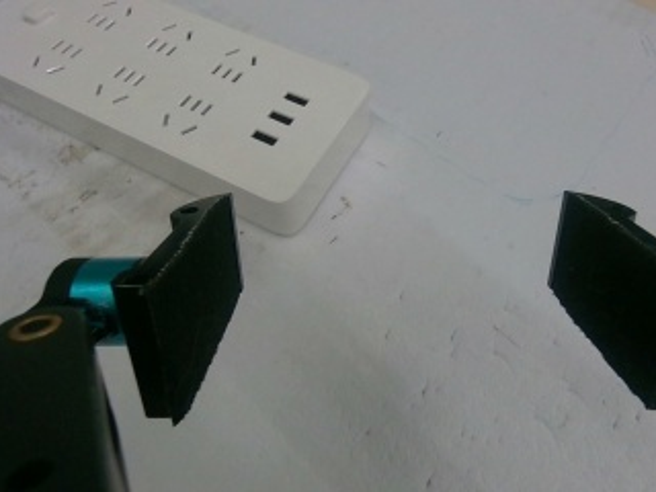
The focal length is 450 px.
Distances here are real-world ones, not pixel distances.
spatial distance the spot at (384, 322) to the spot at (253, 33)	20.7 centimetres
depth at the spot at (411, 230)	21.6 centimetres
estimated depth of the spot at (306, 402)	18.1 centimetres
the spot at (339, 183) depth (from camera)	23.1 centimetres
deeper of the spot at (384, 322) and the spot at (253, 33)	the spot at (253, 33)
